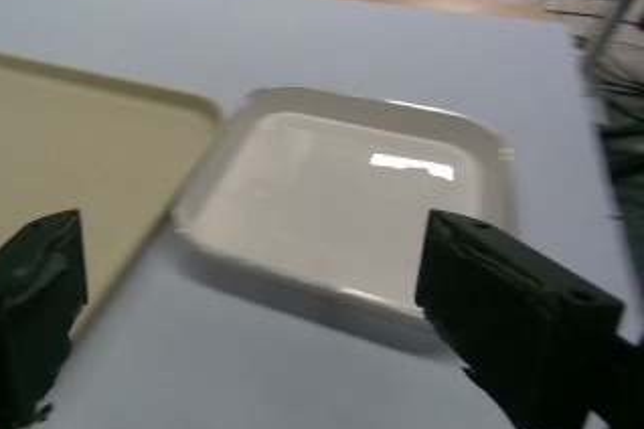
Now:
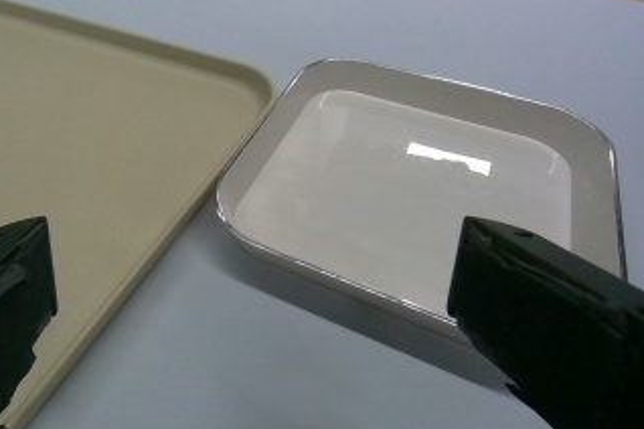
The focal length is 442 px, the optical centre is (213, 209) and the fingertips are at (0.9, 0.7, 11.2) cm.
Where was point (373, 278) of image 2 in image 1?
[332, 276]
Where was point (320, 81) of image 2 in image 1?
[266, 106]
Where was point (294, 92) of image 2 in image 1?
[242, 116]
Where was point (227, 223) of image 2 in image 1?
[188, 235]
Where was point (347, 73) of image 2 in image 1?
[289, 97]
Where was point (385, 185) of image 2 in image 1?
[326, 192]
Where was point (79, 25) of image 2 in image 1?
[44, 67]
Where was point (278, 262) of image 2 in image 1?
[242, 268]
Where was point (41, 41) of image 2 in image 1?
[10, 83]
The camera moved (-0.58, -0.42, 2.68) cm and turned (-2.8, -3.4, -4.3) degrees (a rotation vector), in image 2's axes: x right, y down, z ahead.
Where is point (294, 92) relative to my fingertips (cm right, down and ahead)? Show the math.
In image 1: (242, 116)
Lens distortion: small
With the camera's turn undone = (242, 116) rotated by (2.8, 3.4, 4.3) degrees = (277, 96)
Parallax in x = 277 − 294 = -17 px
Pixels from centre = 277 − 213 = 64 px
Depth = (focal length × move right − pixels from centre × move ahead) ÷ parallax = (442 × (-0.58) − 64 × 2.68) ÷ (-17) = (-256.36 − 171.52) ÷ (-17) = -427.88 ÷ (-17) = 25.2 cm
Right of the camera = (x − centre x) × depth ÷ focal length = (294 − 213) × 25.2 ÷ 442 = 4.6 cm
Down from the camera = (y − centre y) × depth ÷ focal length = (92 − 209) × 25.2 ÷ 442 = -6.7 cm
From the fingertips = (right, down, depth) − fingertips = (4.6, -6.7, 25.2) − (0.9, 0.7, 11.2) = (3.7, -7.4, 14.0) cm
Between the fingers? no
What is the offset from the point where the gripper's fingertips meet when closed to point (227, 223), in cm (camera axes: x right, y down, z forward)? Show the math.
In image 1: (188, 235)
Lens distortion: small
With the camera's turn undone = (188, 235) rotated by (2.8, 3.4, 4.3) degrees = (213, 212)
Parallax in x = 213 − 227 = -14 px
Pixels from centre = 213 − 213 = 0 px
Depth = (focal length × move right − pixels from centre × move ahead) ÷ parallax = (442 × (-0.58) − 0 × 2.68) ÷ (-14) = (-256.36 − 0) ÷ (-14) = -256.36 ÷ (-14) = 18.3 cm
Right of the camera = (x − centre x) × depth ÷ focal length = (227 − 213) × 18.3 ÷ 442 = 0.6 cm
Down from the camera = (y − centre y) × depth ÷ focal length = (223 − 209) × 18.3 ÷ 442 = 0.6 cm
From the fingertips = (right, down, depth) − fingertips = (0.6, 0.6, 18.3) − (0.9, 0.7, 11.2) = (-0.3, -0.1, 7.1) cm
Between the fingers? no
